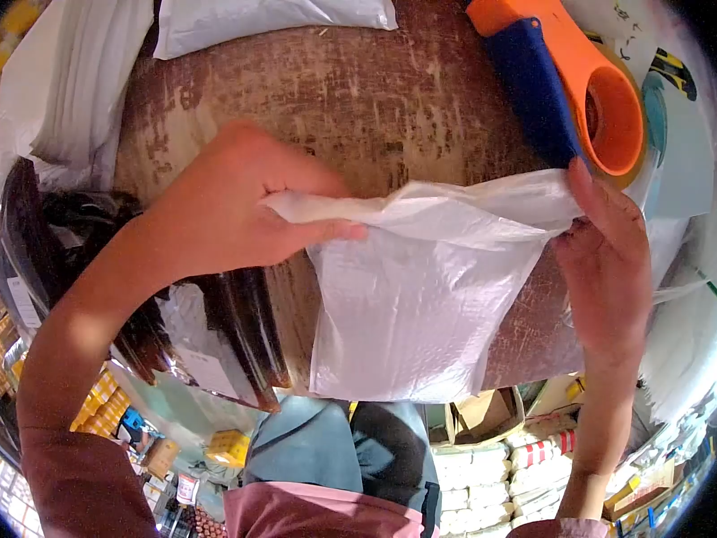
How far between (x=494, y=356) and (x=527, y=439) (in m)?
1.631

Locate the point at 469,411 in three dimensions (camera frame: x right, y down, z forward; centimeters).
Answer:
(58.0, 73.2, 120.7)

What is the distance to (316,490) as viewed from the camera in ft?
1.054

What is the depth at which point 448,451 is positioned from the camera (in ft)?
4.282

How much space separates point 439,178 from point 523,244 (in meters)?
0.078

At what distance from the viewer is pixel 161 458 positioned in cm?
175.5

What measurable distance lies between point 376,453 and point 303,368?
30.4cm

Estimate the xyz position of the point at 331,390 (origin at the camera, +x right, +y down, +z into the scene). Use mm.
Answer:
(-27, 124, 263)

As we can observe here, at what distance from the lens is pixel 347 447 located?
0.416m

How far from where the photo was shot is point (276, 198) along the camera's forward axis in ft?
0.398

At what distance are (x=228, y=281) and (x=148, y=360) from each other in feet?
0.572

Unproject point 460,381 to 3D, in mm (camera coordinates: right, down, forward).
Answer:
(92, 100, 220)

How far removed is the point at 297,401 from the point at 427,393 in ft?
1.121

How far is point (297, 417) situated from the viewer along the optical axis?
44.8 centimetres

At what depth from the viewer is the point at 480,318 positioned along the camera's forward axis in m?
0.176

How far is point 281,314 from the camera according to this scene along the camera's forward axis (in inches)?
9.66

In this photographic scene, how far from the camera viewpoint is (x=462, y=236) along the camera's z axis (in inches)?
6.69
